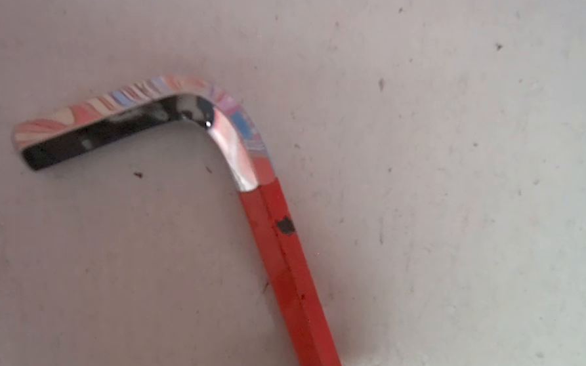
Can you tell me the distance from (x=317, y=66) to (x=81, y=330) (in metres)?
0.09

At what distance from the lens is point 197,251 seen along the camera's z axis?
11.2 cm

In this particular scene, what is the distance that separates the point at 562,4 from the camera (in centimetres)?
12.9

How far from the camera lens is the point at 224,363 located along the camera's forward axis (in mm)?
113

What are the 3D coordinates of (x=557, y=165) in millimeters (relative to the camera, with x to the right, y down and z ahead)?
(79, -4, 130)

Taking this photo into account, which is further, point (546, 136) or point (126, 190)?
point (546, 136)

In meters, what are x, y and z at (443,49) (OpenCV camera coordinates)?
(0.041, -0.033, 0.123)

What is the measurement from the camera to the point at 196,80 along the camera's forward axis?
0.360ft

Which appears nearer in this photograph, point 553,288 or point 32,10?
point 32,10

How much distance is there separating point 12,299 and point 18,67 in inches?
1.98

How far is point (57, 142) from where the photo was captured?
9.8 centimetres

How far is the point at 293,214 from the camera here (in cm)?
11.6

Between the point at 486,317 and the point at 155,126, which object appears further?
the point at 486,317

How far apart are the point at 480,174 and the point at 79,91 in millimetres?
106

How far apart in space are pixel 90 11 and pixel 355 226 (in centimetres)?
8.0

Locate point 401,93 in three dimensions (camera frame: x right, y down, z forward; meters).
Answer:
(0.029, -0.022, 0.121)

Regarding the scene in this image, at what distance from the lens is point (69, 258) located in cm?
10.6

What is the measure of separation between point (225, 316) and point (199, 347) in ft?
0.03

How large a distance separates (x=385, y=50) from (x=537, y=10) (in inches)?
1.84

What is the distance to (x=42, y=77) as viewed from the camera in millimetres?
105

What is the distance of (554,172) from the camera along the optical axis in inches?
5.12
